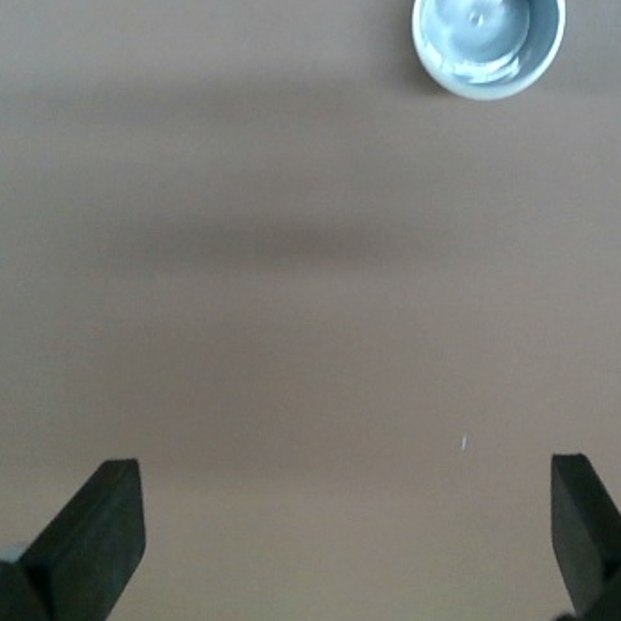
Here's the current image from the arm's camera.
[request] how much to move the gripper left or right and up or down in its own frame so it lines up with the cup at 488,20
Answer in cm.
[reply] 7.5 centimetres to the right / 15.1 centimetres up
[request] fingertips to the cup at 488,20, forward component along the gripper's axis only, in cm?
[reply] 31.4 centimetres
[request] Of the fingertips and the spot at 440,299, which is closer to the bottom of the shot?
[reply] the fingertips
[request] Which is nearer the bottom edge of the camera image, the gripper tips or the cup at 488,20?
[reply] the gripper tips
